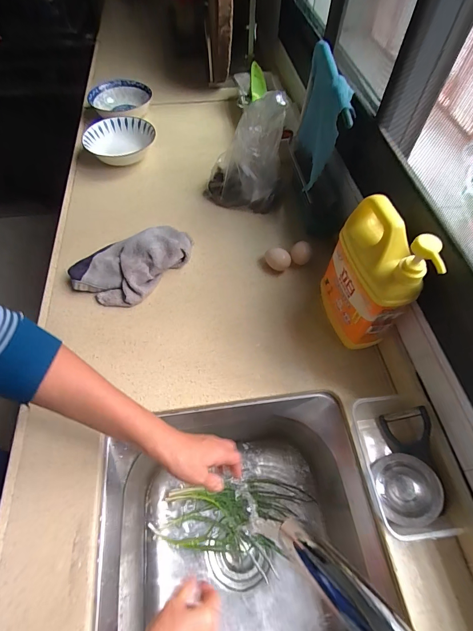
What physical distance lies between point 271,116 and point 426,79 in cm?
23.8

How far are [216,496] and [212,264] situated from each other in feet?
1.463

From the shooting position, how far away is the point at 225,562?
572 millimetres

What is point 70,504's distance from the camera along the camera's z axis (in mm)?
443

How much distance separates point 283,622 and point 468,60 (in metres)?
1.111

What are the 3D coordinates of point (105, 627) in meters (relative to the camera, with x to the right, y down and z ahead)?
(-0.158, 0.376, 0.396)

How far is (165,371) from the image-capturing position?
0.553 metres

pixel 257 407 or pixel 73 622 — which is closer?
pixel 73 622

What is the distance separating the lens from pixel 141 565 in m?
0.519

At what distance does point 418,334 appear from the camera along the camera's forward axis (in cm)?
51.0

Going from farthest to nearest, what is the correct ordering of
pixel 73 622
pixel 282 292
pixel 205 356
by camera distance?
pixel 282 292
pixel 205 356
pixel 73 622

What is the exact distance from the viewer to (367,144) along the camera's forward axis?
22.57 inches

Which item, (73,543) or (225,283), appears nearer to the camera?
(73,543)

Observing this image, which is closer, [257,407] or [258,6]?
[257,407]

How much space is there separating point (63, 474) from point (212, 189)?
0.630 meters

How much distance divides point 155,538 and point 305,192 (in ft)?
2.363

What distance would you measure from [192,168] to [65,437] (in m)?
0.651

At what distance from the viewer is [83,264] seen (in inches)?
25.09

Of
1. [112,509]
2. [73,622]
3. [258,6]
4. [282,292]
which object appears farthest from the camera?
[258,6]

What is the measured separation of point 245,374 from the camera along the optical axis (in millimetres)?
555

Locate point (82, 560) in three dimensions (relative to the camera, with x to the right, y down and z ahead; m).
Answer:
(-0.193, 0.307, 0.411)

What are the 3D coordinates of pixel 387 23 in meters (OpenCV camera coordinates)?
(0.410, -0.793, 0.894)

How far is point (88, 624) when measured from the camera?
1.259ft
